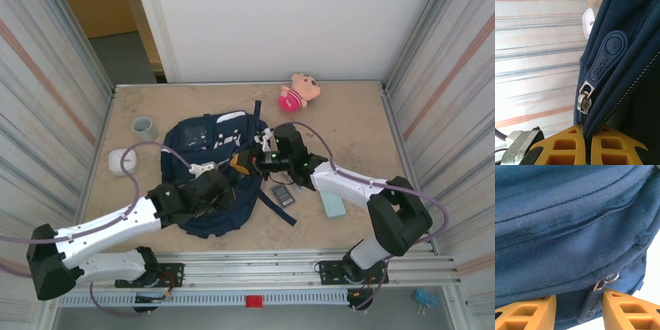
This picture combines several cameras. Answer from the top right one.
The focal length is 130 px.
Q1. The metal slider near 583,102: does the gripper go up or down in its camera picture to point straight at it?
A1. Up

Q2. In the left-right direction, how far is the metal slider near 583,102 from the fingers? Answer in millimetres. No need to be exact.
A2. 4 mm left

